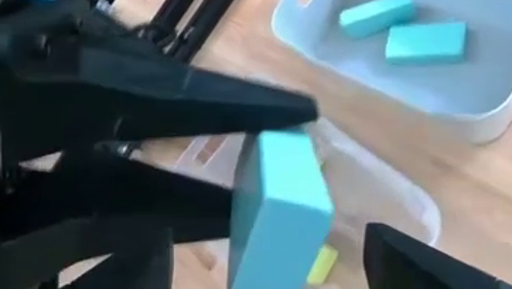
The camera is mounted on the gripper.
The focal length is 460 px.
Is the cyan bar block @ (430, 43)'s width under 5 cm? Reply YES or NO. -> YES
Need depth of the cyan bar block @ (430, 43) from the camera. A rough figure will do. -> The cyan bar block @ (430, 43) sits about 38 cm away.
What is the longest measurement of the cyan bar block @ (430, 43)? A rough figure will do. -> 6 cm or so.
